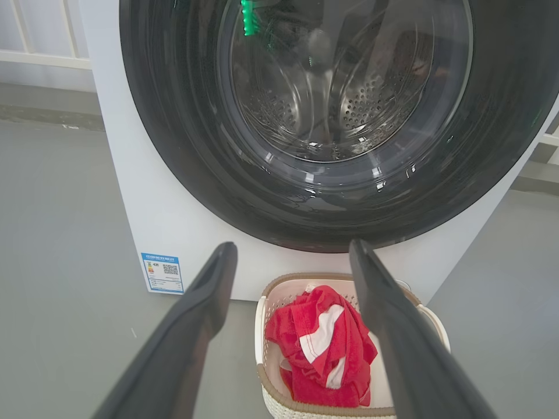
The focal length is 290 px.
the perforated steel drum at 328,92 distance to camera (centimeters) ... 37.8
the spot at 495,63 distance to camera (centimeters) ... 28.6
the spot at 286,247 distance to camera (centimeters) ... 44.9
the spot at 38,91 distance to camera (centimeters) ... 118.0
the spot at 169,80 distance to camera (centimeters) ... 31.8
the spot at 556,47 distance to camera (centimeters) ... 25.8
